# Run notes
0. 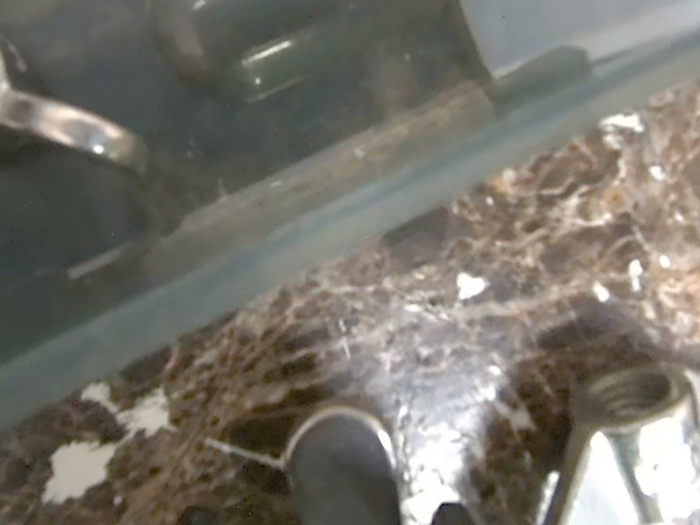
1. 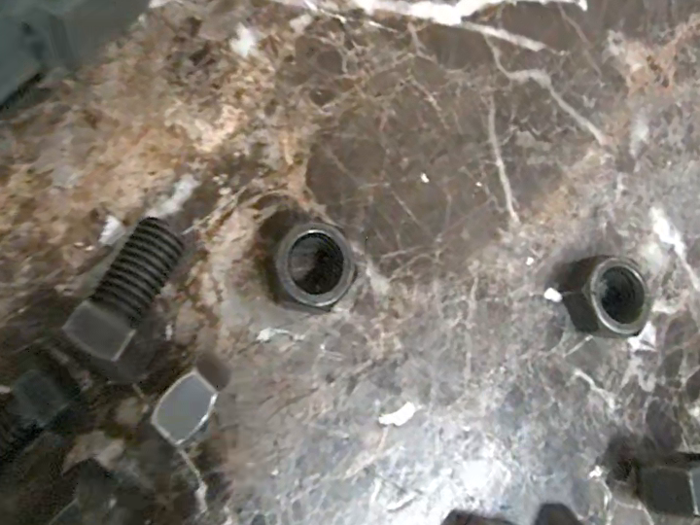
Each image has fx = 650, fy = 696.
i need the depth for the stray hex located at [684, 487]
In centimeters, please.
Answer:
17.9 centimetres.
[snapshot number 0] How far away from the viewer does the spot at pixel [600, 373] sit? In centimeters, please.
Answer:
12.1 centimetres.
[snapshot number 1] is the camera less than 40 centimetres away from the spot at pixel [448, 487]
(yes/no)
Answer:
Yes.
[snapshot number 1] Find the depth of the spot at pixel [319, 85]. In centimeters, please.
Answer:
18.4 centimetres.
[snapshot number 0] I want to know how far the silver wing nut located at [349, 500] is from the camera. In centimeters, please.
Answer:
10.4 centimetres.
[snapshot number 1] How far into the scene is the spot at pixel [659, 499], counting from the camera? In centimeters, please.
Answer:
18.4 centimetres.
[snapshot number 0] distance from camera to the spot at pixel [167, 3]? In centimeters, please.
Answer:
9.8 centimetres.
